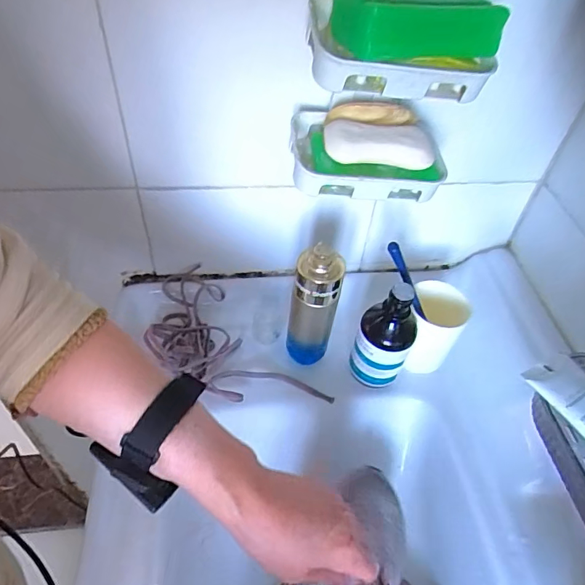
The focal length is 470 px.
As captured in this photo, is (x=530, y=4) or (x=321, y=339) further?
(x=321, y=339)

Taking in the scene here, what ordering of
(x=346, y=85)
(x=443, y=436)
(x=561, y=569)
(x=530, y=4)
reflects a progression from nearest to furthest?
(x=346, y=85), (x=530, y=4), (x=561, y=569), (x=443, y=436)

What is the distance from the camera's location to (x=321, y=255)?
438mm

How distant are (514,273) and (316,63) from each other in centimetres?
36.8

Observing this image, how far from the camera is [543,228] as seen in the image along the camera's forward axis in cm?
52.4

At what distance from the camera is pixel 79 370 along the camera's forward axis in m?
0.300

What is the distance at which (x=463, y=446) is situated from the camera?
486mm

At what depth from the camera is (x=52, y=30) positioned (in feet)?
1.236

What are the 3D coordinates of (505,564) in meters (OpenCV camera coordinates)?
(0.190, 0.242, 0.421)

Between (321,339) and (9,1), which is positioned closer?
(9,1)

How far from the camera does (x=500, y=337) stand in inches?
21.01

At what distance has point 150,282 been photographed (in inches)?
21.95

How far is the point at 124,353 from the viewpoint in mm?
316

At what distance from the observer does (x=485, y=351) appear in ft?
1.745

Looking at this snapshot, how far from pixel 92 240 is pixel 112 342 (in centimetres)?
24.5

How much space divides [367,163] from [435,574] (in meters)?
0.394

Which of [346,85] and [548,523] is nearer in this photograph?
[346,85]

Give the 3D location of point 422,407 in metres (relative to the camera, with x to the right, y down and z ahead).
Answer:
(0.141, 0.125, 0.514)

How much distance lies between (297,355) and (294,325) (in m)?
0.039

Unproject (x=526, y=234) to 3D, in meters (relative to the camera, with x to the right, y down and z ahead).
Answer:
(0.269, -0.067, 0.544)

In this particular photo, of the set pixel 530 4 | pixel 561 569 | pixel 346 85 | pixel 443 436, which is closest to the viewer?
pixel 346 85

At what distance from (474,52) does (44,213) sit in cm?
42.8

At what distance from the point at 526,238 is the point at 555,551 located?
32.0 cm
